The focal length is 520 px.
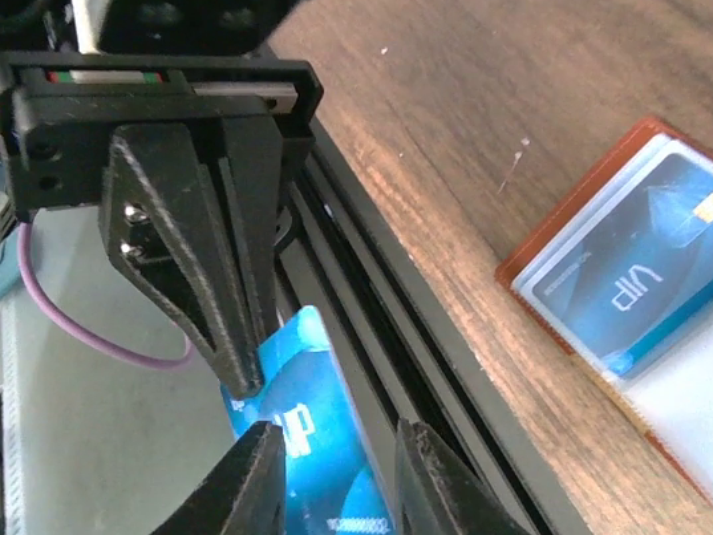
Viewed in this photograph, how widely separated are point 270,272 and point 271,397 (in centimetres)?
3.6

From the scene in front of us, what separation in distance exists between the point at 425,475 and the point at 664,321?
7.36 inches

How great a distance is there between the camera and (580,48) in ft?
0.916

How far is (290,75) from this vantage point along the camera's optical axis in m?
0.179

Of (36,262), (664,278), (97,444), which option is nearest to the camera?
(664,278)

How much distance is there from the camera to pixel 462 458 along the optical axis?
0.269 meters

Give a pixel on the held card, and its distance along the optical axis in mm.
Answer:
(308, 457), 122 mm

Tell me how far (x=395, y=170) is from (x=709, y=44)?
0.171 meters

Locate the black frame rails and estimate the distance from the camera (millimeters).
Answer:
[441, 344], 288 millimeters

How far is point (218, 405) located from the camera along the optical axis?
1.249 ft

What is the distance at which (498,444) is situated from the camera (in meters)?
0.258

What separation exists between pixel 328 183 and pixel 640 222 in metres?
0.206

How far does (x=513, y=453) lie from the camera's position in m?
0.252

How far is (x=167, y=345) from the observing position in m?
0.437

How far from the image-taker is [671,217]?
0.224 m

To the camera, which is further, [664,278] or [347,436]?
[664,278]

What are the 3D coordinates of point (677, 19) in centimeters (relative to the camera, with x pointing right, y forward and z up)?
(15.4, 25.3, 11.9)

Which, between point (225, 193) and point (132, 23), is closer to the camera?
point (132, 23)

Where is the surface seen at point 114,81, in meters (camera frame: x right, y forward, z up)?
(-0.068, 0.142, 0.053)
